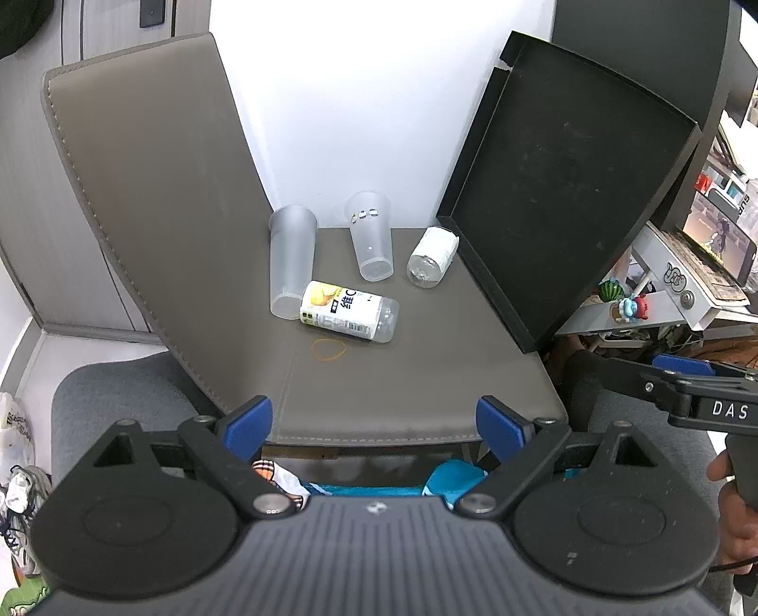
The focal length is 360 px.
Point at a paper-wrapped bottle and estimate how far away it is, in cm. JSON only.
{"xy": [432, 256], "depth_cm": 55.2}
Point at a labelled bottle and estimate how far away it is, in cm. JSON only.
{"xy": [348, 312], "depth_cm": 46.8}
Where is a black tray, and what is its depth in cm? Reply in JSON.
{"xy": [569, 190], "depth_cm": 43.5}
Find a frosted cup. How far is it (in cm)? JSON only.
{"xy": [292, 261], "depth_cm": 51.2}
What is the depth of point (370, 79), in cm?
49.6
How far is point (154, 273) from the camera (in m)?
0.249
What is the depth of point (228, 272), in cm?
39.9
